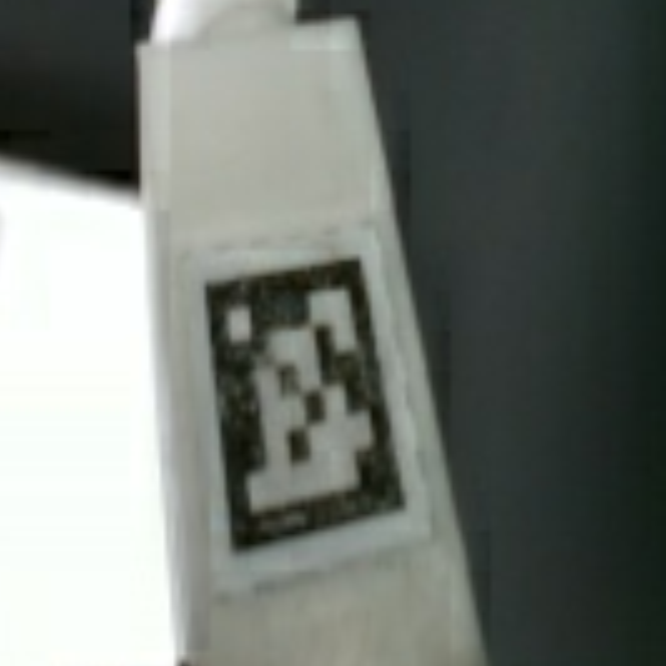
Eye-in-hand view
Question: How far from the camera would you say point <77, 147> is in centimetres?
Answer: approx. 24.4 cm

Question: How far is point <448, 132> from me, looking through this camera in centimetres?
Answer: approx. 26.6 cm

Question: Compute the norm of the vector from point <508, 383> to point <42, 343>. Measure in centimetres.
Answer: approx. 15.6 cm

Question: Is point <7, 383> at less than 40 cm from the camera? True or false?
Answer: true

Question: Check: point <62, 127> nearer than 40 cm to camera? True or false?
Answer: true

